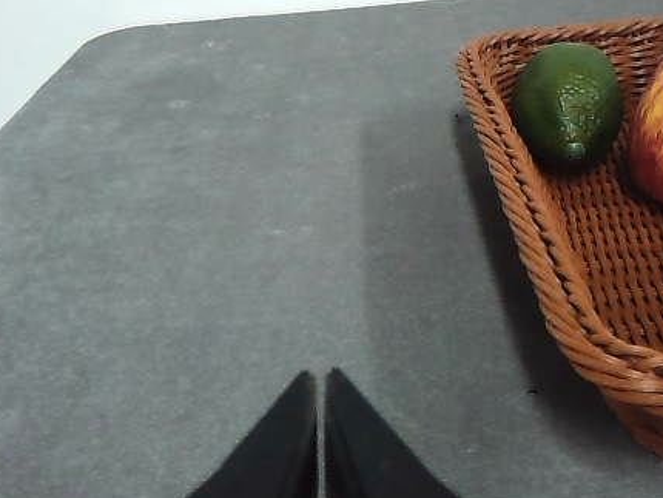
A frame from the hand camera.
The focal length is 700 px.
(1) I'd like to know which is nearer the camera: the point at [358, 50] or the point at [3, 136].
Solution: point at [3, 136]
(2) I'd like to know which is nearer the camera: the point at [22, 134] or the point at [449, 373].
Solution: point at [449, 373]
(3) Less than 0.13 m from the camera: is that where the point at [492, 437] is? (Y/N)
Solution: N.
